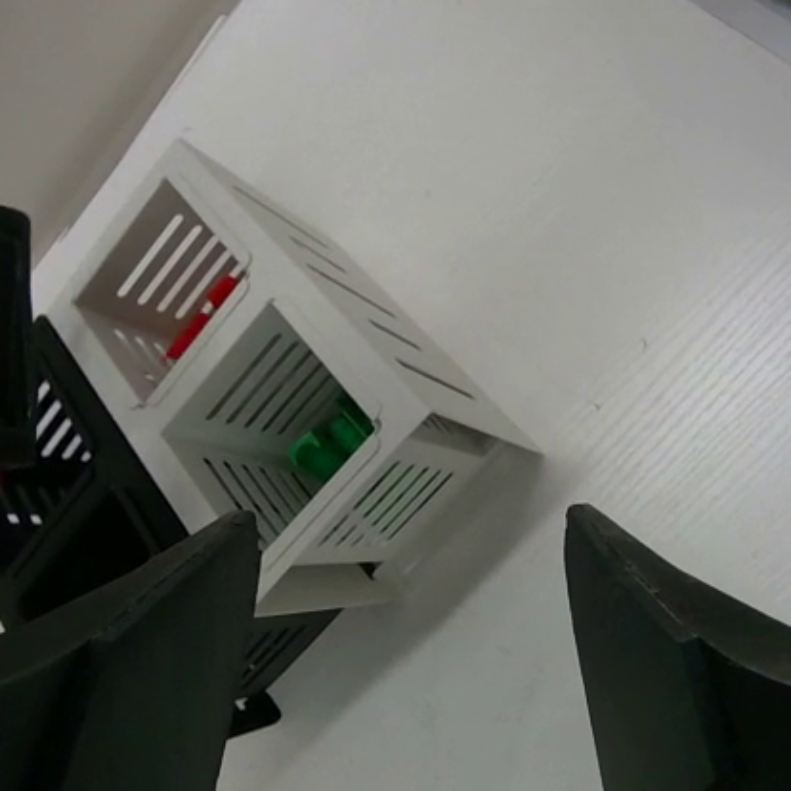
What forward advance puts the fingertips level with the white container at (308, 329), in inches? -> Close to 5.2 inches.
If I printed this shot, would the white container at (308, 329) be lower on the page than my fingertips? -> No.
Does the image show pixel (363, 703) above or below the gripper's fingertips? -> In the image, pixel (363, 703) is below the gripper's fingertips.
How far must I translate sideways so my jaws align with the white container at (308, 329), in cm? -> 4.3 centimetres to the left, roughly.
